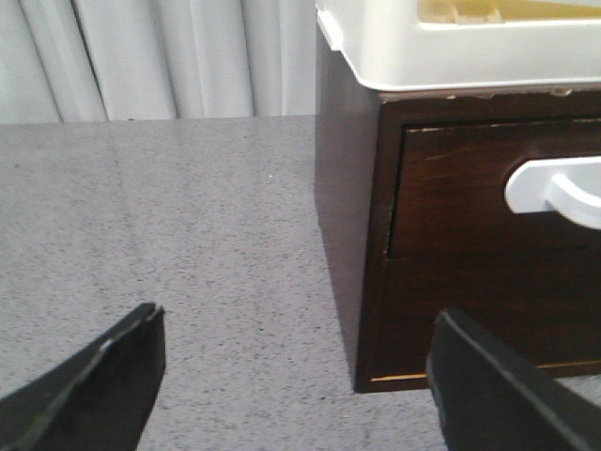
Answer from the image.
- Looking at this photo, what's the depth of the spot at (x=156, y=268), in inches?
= 17.1
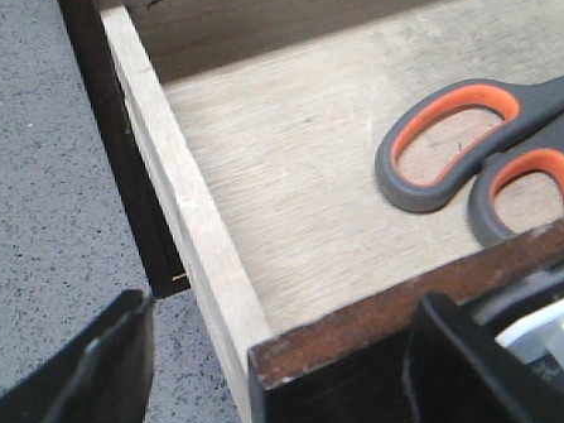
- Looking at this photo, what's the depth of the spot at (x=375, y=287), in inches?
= 8.4
